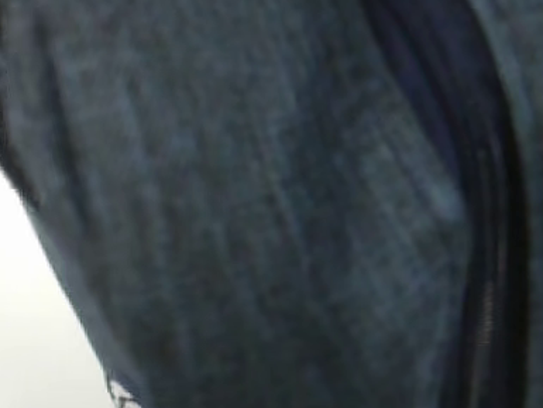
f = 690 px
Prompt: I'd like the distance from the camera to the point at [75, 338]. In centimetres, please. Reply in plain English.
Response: 27.6 centimetres, roughly.

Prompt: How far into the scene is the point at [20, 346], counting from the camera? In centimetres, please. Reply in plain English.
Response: Around 27.9 centimetres.

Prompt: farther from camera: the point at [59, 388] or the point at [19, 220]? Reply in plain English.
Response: It's the point at [19, 220].

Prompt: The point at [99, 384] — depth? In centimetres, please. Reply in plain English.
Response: Roughly 26.0 centimetres from the viewpoint.

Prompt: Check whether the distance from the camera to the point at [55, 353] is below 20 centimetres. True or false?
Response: False.

